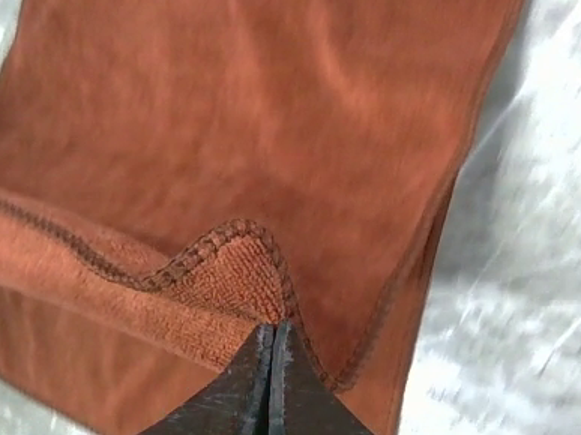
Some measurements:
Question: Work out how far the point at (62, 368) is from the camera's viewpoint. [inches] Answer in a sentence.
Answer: It's about 13.6 inches away.

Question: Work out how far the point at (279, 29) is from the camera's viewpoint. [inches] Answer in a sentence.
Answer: It's about 11.4 inches away.

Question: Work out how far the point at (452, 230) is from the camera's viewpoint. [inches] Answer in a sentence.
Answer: It's about 9.9 inches away.

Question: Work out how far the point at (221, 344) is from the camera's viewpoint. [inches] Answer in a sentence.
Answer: It's about 6.3 inches away.

